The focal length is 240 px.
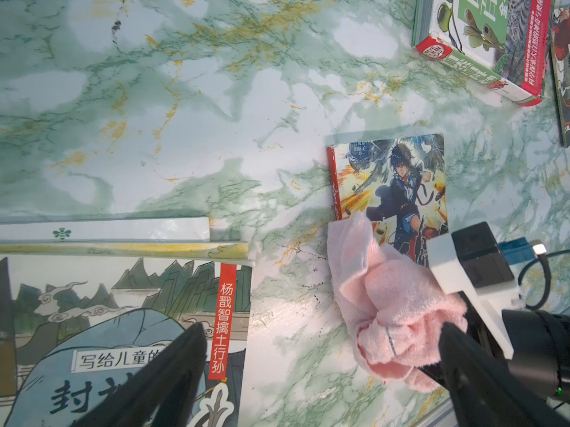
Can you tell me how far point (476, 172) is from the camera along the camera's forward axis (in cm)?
31.5

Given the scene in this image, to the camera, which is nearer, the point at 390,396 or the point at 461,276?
the point at 461,276

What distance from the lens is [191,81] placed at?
8.10 inches

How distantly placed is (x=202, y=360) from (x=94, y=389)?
0.14m

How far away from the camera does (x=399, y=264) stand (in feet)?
0.61

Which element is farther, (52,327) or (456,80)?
(456,80)

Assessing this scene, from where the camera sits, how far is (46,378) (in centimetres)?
18.6

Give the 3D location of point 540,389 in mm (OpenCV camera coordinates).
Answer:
(193, 126, 162)

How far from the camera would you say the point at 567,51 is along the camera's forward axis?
353 millimetres

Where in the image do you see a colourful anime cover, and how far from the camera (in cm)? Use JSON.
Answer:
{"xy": [389, 185], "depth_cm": 25.8}

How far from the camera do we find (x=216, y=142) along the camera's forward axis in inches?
8.46

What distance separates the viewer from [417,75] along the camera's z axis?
273 millimetres

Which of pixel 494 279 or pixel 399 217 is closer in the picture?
pixel 494 279

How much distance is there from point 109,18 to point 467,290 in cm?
31.8

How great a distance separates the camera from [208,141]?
0.21 metres

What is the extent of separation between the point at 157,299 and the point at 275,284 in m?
0.10

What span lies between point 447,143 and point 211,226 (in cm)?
31.0

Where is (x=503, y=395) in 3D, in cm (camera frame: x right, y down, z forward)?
(5.8, 4.5, 5.8)
